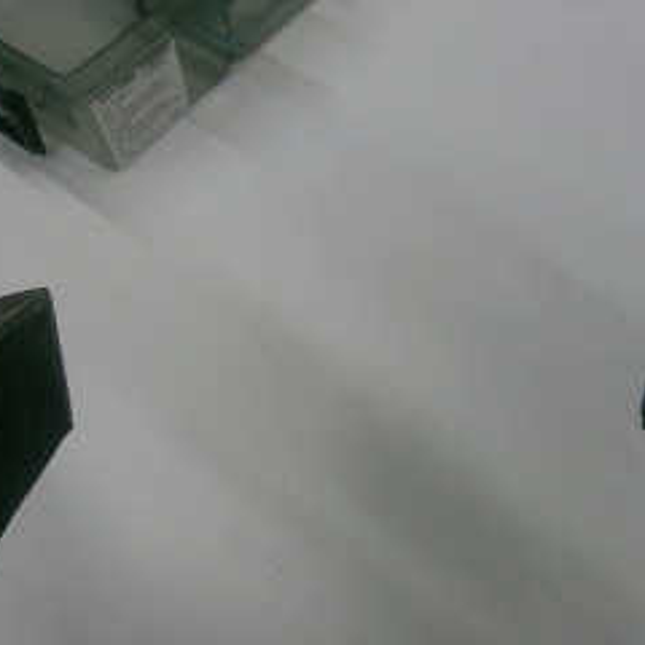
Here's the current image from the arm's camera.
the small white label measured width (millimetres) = 33
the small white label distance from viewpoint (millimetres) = 183
